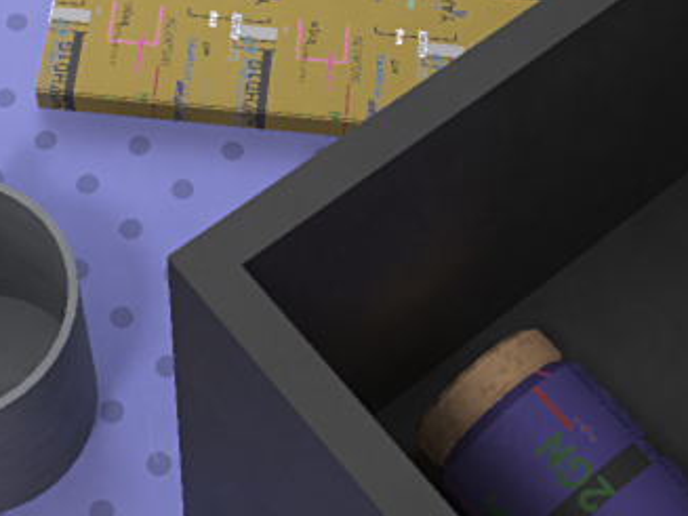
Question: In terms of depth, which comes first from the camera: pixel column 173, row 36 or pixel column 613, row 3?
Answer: pixel column 613, row 3

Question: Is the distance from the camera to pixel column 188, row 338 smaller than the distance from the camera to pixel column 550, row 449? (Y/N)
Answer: Y

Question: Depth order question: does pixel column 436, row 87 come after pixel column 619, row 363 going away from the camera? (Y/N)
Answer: N

